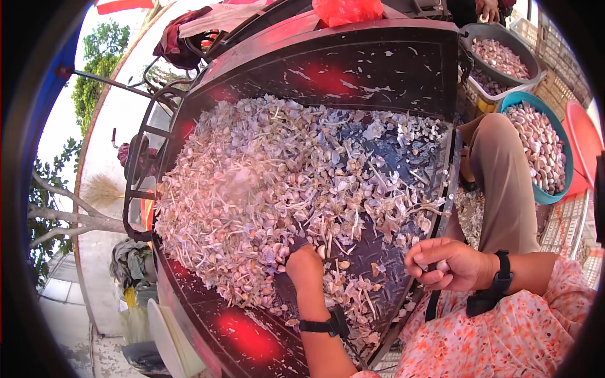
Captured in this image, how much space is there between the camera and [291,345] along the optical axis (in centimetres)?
37.3

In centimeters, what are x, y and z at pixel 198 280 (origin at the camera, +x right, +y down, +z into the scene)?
(-37.4, 26.1, 50.1)

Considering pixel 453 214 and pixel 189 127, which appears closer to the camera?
pixel 453 214

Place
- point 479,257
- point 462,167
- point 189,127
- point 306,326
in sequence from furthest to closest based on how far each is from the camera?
1. point 189,127
2. point 462,167
3. point 306,326
4. point 479,257

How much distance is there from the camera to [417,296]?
1.079 feet

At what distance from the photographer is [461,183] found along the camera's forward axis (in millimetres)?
607

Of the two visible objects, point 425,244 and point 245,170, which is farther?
point 245,170

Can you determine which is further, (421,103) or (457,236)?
(457,236)

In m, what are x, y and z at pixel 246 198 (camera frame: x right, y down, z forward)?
(-0.181, -0.001, 0.487)

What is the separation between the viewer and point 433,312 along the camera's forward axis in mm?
273

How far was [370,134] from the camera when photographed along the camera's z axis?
1.343 feet

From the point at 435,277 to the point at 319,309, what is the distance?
21.7cm

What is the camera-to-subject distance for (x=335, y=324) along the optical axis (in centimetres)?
32.0

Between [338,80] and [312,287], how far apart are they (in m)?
0.403

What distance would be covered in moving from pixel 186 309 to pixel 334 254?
0.414m

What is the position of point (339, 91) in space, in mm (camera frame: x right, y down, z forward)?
(52, -230, 365)

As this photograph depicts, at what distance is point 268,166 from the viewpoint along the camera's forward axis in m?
0.487

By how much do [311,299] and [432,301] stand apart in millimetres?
244

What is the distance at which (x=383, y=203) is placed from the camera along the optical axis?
359 millimetres

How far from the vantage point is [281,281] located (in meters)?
0.491

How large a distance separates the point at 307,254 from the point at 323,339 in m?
0.173

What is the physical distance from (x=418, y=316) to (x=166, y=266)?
0.741 metres

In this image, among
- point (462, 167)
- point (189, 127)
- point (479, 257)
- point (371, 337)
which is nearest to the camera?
point (479, 257)
